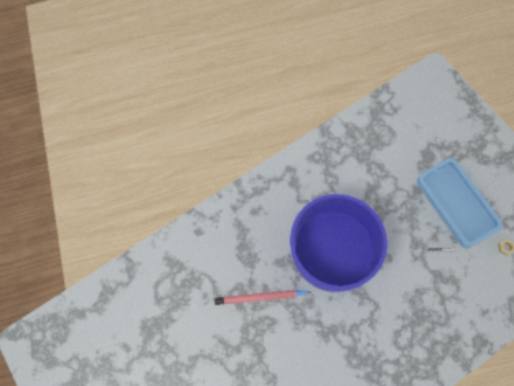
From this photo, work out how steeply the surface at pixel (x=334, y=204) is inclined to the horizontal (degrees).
86
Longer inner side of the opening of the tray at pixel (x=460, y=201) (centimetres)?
10
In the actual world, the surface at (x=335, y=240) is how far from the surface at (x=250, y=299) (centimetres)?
13
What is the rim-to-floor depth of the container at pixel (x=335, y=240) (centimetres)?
5
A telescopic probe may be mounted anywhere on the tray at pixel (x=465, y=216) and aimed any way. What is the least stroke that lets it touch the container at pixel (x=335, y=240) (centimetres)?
8
